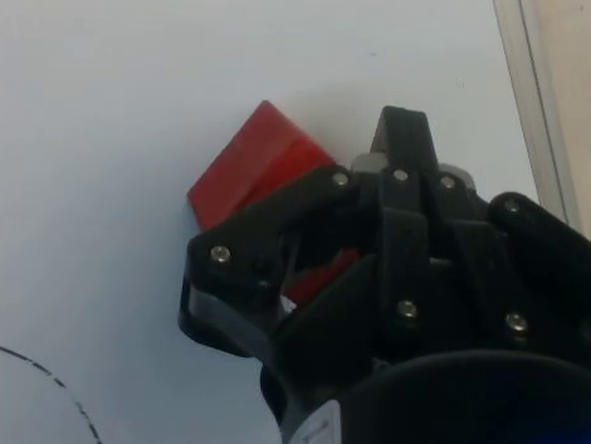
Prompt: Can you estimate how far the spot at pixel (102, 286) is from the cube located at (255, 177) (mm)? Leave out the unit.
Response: 93

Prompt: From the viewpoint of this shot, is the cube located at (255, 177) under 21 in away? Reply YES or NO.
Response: YES

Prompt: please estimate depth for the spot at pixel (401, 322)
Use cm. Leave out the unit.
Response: 13.3

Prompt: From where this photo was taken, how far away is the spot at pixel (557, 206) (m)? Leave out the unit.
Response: 0.343

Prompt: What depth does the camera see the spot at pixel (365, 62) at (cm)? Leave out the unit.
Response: 29.5

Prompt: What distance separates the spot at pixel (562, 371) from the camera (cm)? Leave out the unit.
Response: 11.6

